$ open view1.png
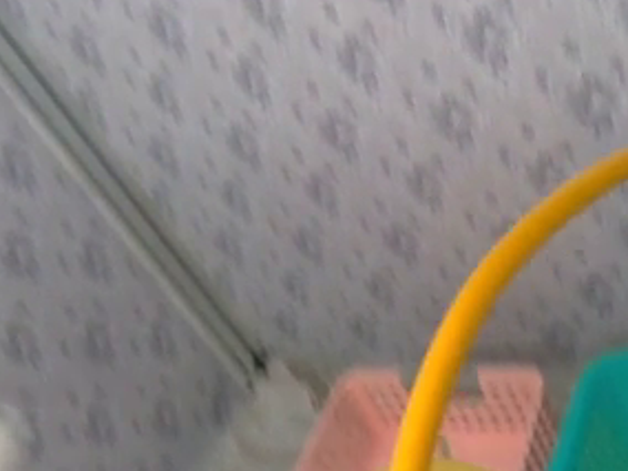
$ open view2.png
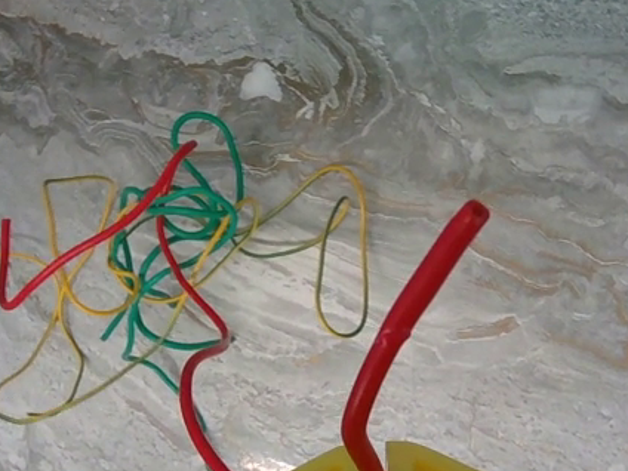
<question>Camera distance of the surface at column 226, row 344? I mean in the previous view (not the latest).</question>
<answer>approx. 42.0 in</answer>
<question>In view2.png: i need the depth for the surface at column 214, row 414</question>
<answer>approx. 10.8 in</answer>
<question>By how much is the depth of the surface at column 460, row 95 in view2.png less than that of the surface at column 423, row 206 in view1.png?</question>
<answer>20.6 in</answer>
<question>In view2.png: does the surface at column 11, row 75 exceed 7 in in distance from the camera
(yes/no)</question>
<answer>yes</answer>
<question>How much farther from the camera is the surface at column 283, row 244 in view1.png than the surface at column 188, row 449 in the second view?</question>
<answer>24.7 in</answer>
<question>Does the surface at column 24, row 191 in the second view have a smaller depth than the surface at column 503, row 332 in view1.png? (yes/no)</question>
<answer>yes</answer>
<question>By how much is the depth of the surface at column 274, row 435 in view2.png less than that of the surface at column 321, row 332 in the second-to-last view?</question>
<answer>29.0 in</answer>
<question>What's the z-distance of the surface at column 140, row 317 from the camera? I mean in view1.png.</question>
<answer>approx. 39.2 in</answer>
